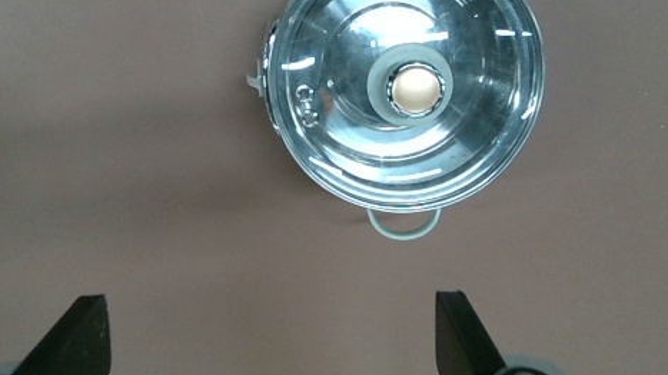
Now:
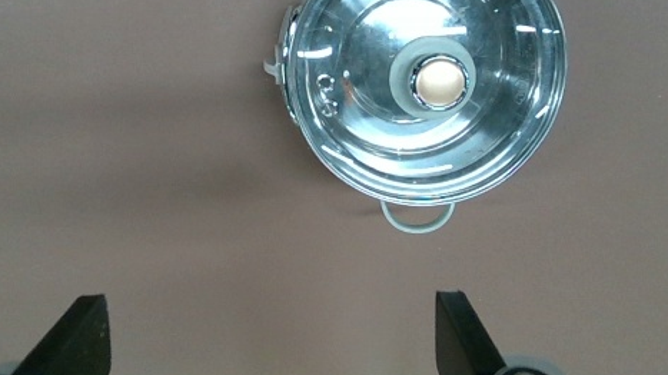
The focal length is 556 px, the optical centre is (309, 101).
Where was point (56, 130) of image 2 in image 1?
[48, 149]
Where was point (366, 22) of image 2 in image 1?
[349, 31]
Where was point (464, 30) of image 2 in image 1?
[445, 36]
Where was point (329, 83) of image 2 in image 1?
[308, 94]
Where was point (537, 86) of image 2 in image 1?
[517, 90]
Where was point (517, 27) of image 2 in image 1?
[496, 31]
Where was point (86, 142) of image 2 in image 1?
[77, 160]
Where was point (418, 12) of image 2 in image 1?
[398, 19]
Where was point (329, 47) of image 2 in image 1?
[310, 58]
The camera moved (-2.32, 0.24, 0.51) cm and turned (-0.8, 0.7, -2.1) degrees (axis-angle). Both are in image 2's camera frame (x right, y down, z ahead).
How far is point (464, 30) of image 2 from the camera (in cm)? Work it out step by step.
Match in image 1: (445, 36)
Lens distortion: small
With the camera's turn undone = (445, 36) rotated by (0.8, -0.7, 2.1) degrees = (440, 33)
Shift in x = 440 - 464 = -24 px
Pixels from centre = 440 - 309 = 131 px
Depth = (focal length * move right - pixels from centre * move ahead) / shift = (556 * (-2.32) - 131 * 0.51) / (-24) = (-1289.92 - 66.81) / (-24) = -1356.73 / (-24) = 56.5 cm
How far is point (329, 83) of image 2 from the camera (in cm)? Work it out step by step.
Match in image 1: (308, 94)
Lens distortion: small
With the camera's turn undone = (308, 94) rotated by (0.8, -0.7, 2.1) degrees = (302, 86)
Shift in x = 302 - 329 = -27 px
Pixels from centre = 302 - 309 = -7 px
Depth = (focal length * move right - pixels from centre * move ahead) / shift = (556 * (-2.32) - (-7) * 0.51) / (-27) = (-1289.92 - (-3.57)) / (-27) = -1286.35 / (-27) = 47.6 cm
